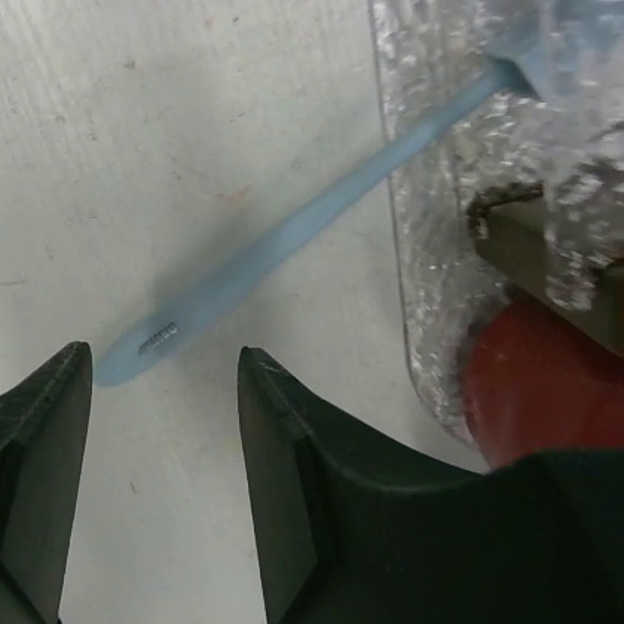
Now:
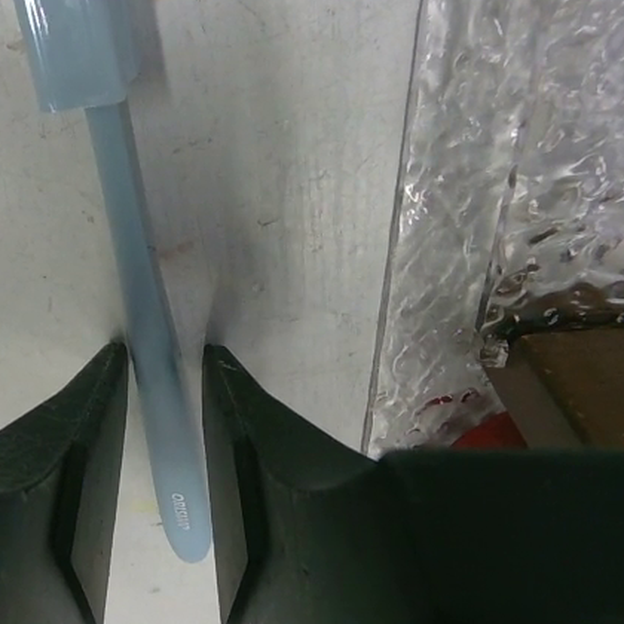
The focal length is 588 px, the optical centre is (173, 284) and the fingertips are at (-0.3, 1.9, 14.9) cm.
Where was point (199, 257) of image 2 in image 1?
[254, 198]
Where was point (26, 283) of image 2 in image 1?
[136, 234]
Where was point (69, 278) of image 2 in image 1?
[165, 226]
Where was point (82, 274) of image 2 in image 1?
[174, 221]
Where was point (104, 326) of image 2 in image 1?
[191, 261]
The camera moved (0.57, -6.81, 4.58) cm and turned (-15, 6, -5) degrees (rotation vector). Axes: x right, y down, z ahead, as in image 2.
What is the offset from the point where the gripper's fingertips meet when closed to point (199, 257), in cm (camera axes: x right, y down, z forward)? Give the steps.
Same point in image 1: (254, 198)
Lens distortion: small
Corrected for the turn = (254, 198) rotated by (15, -6, 5) degrees = (210, 38)
Shift in y = 38 - 257 = -219 px
Pixels from centre = 38 - 284 = -246 px
Depth = (focal length · move down - pixels from centre · move ahead) / shift = (588 · (-6.81) - (-246) · 4.58) / (-219) = (-4004.28 - (-1126.68)) / (-219) = -2877.6 / (-219) = 13.1 cm
Right of the camera = (x - centre x) · depth / focal length = (199 - 173) · 13.1 / 588 = 0.6 cm
Down from the camera = (y - centre y) · depth / focal length = (257 - 284) · 13.1 / 588 = -0.6 cm
Offset = (right, down, depth) - fingertips = (0.6, -0.6, 13.1) - (-0.3, 1.9, 14.9) = (0.9, -2.5, -1.8) cm
Between the fingers? no
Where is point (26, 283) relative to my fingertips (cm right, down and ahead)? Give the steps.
Same point in image 1: (136, 234)
Lens distortion: small
Corrected for the turn = (136, 234) rotated by (15, -6, 5) degrees = (81, 64)
Shift in y = 64 - 283 = -219 px
Pixels from centre = 64 - 284 = -220 px
Depth = (focal length · move down - pixels from centre · move ahead) / shift = (588 · (-6.81) - (-220) · 4.58) / (-219) = (-4004.28 - (-1007.6)) / (-219) = -2996.68 / (-219) = 13.7 cm
Right of the camera = (x - centre x) · depth / focal length = (26 - 173) · 13.7 / 588 = -3.4 cm
Down from the camera = (y - centre y) · depth / focal length = (283 - 284) · 13.7 / 588 = 0.0 cm
Offset = (right, down, depth) - fingertips = (-3.4, 0.0, 13.7) - (-0.3, 1.9, 14.9) = (-3.1, -1.9, -1.2) cm
Between the fingers? no
